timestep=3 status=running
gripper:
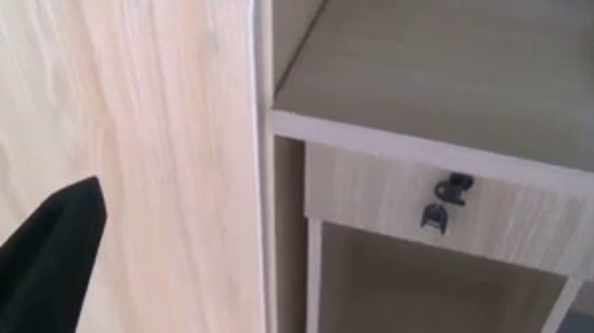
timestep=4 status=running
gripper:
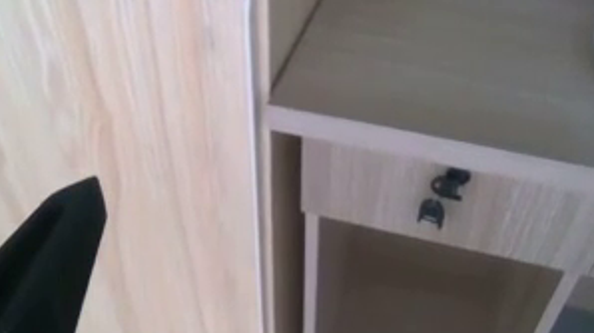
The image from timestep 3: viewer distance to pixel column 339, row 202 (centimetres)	64.6
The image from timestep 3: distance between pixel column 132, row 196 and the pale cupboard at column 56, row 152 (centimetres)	9.2
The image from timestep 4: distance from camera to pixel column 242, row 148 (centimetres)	62.3
